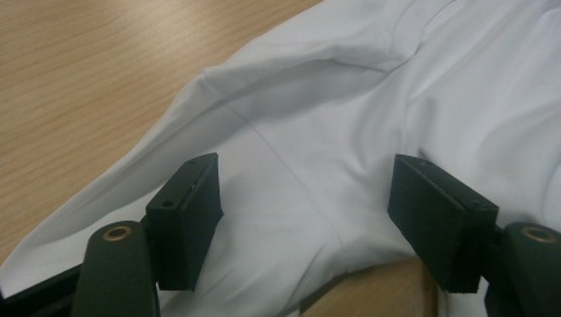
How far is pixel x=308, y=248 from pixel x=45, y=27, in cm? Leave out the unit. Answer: 17.9
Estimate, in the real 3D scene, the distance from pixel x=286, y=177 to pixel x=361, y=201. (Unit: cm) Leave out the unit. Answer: 2.6
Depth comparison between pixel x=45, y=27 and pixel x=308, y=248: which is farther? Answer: pixel x=45, y=27
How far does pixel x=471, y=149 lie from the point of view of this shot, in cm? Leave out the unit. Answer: 10.5
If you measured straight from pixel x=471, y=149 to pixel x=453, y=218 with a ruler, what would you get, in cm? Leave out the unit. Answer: 5.0
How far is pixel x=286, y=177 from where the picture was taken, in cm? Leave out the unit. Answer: 9.9
